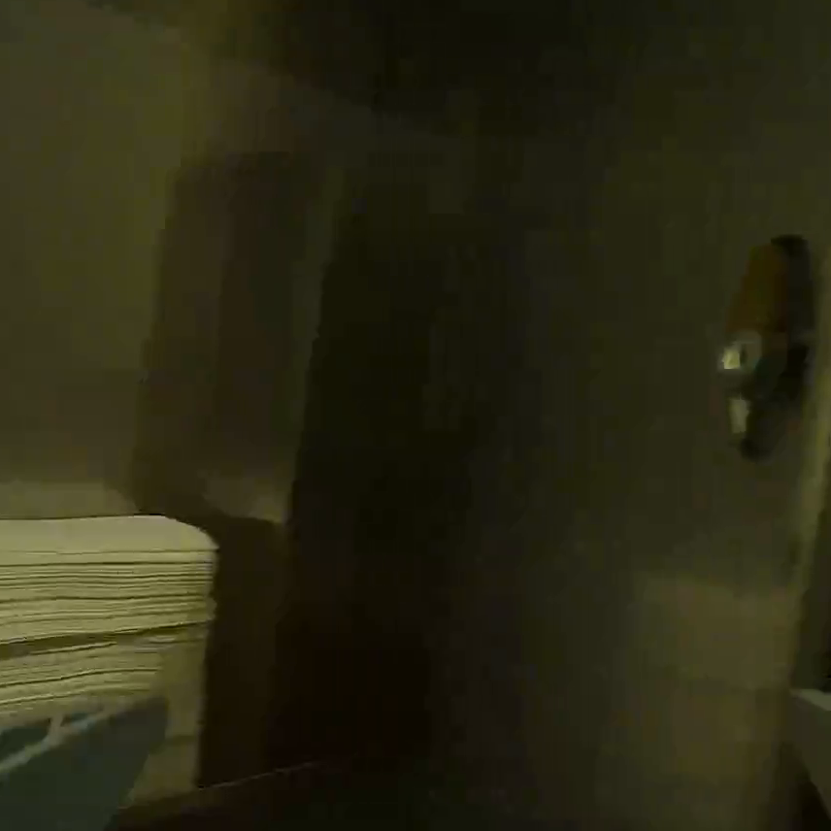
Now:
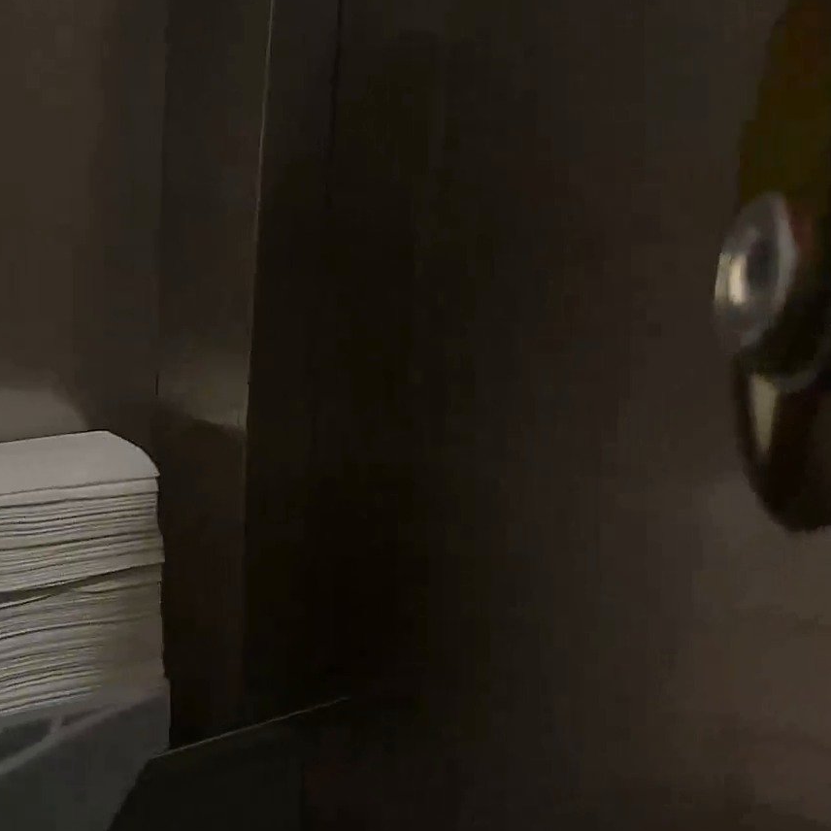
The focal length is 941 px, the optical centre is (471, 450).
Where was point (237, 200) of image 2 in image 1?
[295, 334]
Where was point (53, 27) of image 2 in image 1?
[179, 194]
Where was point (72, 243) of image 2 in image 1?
[175, 357]
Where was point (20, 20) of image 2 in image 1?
[157, 187]
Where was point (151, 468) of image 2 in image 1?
[210, 543]
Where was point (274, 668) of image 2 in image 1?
[286, 723]
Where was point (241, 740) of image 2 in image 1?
[255, 786]
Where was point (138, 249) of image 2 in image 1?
[221, 366]
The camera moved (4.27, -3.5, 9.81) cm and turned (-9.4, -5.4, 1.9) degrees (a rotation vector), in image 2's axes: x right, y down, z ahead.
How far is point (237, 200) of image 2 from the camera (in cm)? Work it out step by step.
In image 1: (295, 334)
Lens distortion: small
With the camera's turn undone = (295, 334) rotated by (9.4, 5.4, -1.9) degrees = (375, 180)
Parallax in x = 375 − 237 = 138 px
Pixels from centre = 375 − 471 = -96 px
Depth = (focal length × move right − pixels from centre × move ahead) / parallax = (941 × 4.27 − (-96) × 9.81) / 138 = (4018.07 − (-941.76)) / 138 = 4959.83 / 138 = 35.9 cm
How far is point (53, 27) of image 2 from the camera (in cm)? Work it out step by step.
In image 1: (179, 194)
Lens distortion: too large to triangulate
Depth ≈ 29.7 cm
